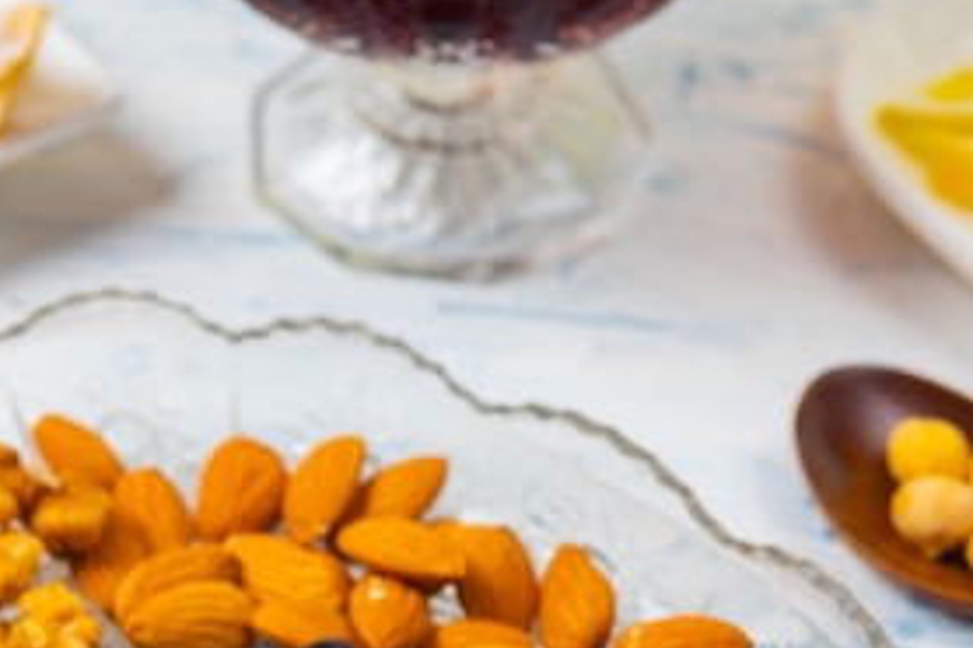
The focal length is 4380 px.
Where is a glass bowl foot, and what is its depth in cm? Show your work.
Pixel: (449, 159)
Edges: (253, 155), (638, 162)
Span in pixels = sqrt((638 - 253)^2 + (162 - 155)^2) = 385 px
Actual span ≈ 6.9 cm
Distance = focal length * actual span / span in pixels = 4380 * 6.9 / 385 = 78.5 cm
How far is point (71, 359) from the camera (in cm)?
73.0
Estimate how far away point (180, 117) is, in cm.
81.1
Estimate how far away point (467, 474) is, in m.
0.723
